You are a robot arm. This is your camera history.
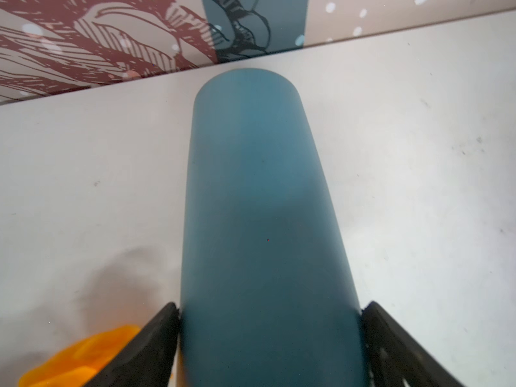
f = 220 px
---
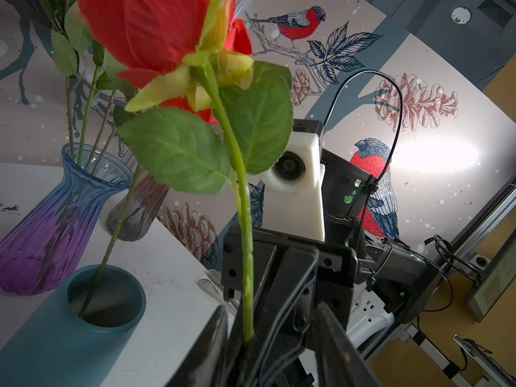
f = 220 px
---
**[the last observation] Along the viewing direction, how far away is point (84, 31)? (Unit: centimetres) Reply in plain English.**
It's 29.6 centimetres away.

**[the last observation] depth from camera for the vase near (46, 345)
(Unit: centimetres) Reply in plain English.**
It's 17.4 centimetres away.

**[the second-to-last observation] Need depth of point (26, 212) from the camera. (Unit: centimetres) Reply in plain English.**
18.0 centimetres from the camera.

